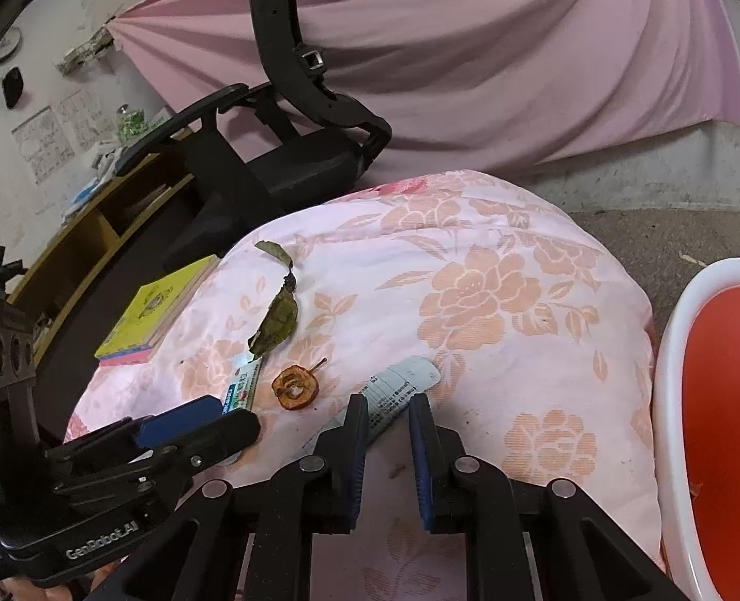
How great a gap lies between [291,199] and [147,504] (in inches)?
18.94

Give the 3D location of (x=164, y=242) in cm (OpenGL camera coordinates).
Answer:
(-64.8, 19.1, -84.3)

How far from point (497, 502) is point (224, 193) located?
49.4cm

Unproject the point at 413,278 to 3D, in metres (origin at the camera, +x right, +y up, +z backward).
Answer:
(0.025, 0.013, -0.179)

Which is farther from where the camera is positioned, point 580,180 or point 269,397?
point 580,180

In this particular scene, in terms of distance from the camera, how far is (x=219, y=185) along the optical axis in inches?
16.43

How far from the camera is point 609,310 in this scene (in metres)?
0.13

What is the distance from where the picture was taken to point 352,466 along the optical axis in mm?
79

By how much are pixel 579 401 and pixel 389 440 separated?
7.8 centimetres

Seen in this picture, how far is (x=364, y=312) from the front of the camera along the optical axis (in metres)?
0.18

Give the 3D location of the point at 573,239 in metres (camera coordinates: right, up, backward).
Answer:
(0.123, 0.039, -0.162)

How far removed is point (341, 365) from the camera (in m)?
0.16

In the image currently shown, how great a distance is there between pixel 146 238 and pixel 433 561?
1.01 metres

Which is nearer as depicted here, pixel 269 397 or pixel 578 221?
pixel 269 397

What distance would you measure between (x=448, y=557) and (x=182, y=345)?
0.25 m

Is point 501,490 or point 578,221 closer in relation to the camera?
point 501,490

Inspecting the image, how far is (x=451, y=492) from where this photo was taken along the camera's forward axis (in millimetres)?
68

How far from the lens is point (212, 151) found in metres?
0.38

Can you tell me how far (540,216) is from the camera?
0.18m

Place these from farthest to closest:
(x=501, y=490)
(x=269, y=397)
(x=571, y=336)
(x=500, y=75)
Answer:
(x=500, y=75)
(x=269, y=397)
(x=571, y=336)
(x=501, y=490)

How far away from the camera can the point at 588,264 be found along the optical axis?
0.15 meters

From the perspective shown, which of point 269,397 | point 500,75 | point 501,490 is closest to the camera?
point 501,490

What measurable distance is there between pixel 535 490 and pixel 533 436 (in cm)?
3.5
